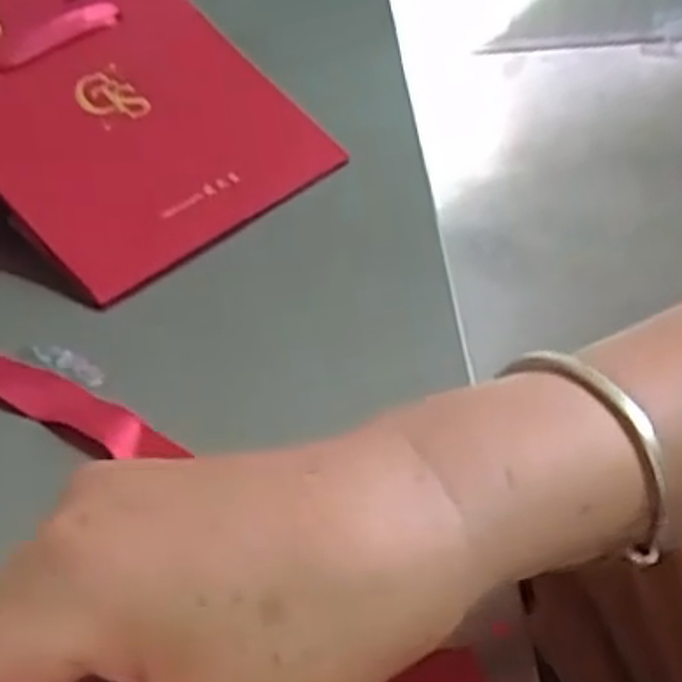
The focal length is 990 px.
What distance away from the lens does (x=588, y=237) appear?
1.729m

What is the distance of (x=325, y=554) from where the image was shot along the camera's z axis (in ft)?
0.647

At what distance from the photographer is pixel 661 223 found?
1.775 m

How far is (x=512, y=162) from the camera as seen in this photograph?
6.086 feet

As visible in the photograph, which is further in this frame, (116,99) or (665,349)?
(116,99)

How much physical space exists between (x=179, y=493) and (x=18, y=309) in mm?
221

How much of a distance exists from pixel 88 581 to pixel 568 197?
1692mm

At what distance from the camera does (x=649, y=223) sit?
178.7cm

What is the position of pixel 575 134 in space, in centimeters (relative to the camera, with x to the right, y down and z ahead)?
(44.5, -39.5, 198.6)

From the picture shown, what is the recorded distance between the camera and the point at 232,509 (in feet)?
0.653

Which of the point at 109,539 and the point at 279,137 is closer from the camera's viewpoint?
the point at 109,539

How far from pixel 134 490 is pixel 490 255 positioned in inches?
59.69

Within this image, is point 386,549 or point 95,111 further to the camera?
point 95,111

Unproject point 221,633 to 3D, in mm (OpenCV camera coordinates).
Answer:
(-23, 56, 187)

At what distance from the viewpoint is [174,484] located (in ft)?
0.657

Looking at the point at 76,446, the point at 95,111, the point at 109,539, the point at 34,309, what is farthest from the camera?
the point at 95,111

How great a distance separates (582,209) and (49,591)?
1.681 m

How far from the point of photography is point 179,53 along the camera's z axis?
46.4cm

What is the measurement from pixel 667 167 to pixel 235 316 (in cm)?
163.2

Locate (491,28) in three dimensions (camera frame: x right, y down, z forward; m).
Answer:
(0.294, -0.617, 2.048)

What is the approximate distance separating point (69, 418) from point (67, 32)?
19.9cm

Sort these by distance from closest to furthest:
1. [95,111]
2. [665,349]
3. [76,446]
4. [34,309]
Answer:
[665,349] → [76,446] → [34,309] → [95,111]

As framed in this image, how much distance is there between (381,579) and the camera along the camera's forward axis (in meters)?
0.198
